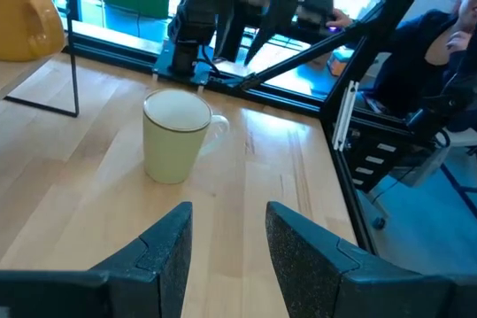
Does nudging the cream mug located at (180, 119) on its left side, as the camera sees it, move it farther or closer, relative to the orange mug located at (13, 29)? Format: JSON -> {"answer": "farther"}
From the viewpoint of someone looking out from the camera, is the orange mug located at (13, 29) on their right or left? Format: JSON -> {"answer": "left"}
